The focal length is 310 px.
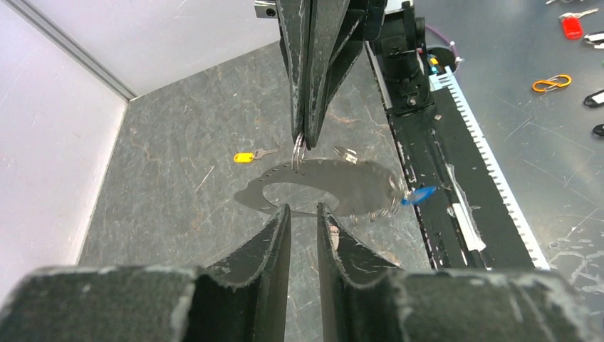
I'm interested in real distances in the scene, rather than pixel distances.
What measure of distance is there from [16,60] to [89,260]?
1.564ft

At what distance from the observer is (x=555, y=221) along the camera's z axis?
390 mm

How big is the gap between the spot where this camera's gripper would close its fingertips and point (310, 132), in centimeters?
3.9

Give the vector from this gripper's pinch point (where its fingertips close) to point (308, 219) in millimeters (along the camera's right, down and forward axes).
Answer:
(5, 61, 368)

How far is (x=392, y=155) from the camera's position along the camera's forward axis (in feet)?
1.707

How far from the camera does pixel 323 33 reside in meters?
0.138

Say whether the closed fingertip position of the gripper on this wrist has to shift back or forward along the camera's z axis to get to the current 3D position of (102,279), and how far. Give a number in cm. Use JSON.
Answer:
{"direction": "back", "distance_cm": 11.7}

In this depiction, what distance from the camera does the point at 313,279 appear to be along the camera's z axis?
0.464m

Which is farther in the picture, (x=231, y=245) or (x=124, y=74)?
(x=124, y=74)

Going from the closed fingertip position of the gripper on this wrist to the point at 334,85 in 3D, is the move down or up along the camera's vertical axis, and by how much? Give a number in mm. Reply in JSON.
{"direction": "up", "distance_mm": 68}

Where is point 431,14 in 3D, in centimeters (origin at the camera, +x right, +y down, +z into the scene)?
(26.7, -33.6, 65.2)

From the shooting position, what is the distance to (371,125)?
1.860 ft

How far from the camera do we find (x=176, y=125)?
2.558ft

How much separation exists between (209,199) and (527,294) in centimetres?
62.7

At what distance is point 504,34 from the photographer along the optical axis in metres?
0.560

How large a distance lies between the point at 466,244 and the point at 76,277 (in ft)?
1.506

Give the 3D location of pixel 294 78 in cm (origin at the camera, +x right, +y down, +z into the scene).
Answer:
(-0.6, -4.4, 14.5)

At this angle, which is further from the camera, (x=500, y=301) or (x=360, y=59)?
(x=360, y=59)

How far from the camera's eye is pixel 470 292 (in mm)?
31

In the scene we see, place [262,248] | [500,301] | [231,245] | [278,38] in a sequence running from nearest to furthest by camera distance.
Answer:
1. [500,301]
2. [262,248]
3. [231,245]
4. [278,38]

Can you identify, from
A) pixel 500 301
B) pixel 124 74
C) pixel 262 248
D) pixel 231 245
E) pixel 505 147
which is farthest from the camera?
pixel 124 74

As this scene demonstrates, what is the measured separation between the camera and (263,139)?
2.116ft

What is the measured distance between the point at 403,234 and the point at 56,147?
2.588 feet

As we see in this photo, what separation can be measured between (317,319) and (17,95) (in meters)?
0.783

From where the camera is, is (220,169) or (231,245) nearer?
(231,245)

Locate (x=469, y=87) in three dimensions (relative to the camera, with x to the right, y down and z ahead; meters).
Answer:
(0.282, -0.146, 0.532)

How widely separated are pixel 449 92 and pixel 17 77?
2.960ft
